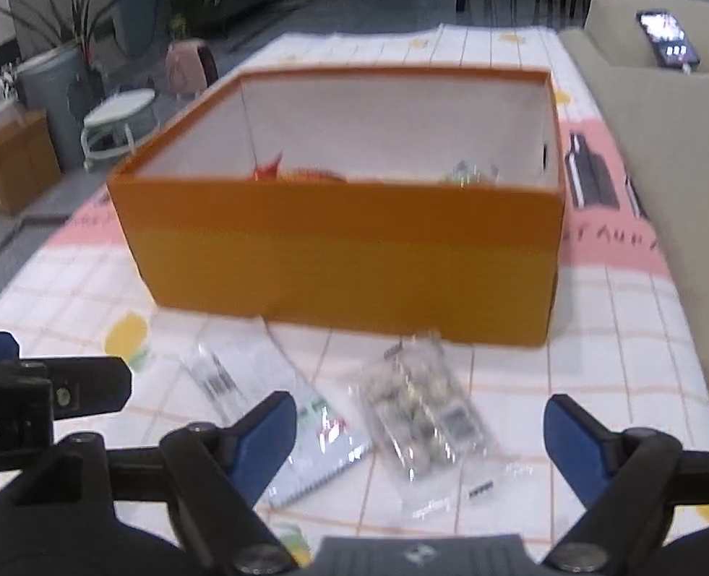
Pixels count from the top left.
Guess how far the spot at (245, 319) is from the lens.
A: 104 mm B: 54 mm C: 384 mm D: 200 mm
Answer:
C
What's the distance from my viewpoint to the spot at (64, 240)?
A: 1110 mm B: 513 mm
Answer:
B
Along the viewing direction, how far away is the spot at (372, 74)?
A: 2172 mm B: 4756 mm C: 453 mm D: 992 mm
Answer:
C
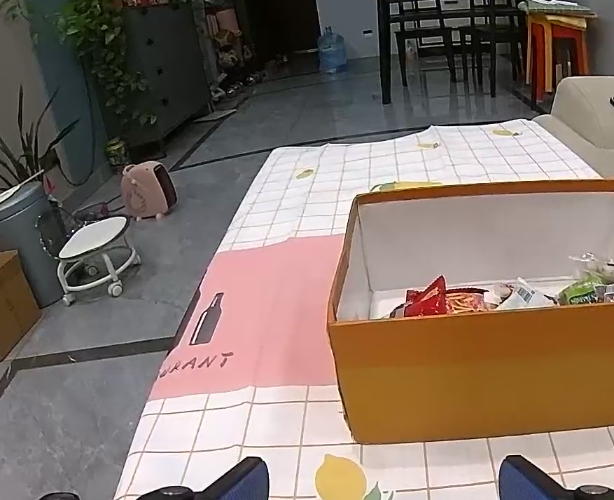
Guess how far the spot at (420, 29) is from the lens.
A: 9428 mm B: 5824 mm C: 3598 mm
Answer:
C
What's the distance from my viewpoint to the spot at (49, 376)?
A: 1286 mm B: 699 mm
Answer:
A
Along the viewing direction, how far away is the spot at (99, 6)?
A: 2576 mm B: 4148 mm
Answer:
A
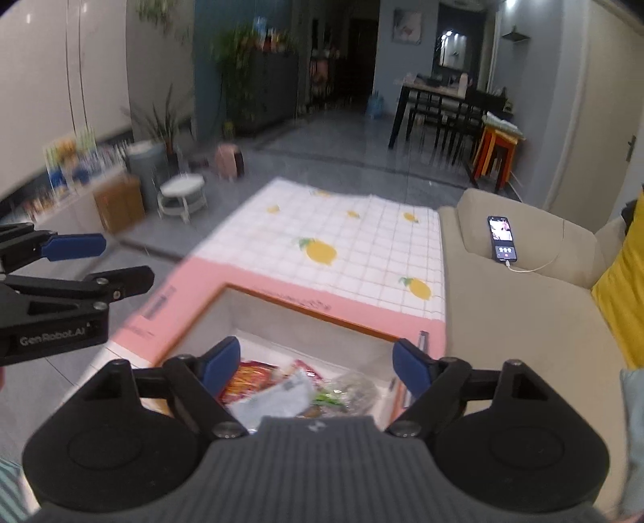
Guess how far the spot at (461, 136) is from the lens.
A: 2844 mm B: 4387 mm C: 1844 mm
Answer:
A
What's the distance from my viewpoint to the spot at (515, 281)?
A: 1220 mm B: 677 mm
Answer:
B
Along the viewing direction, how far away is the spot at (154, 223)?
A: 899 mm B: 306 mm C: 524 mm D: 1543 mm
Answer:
D
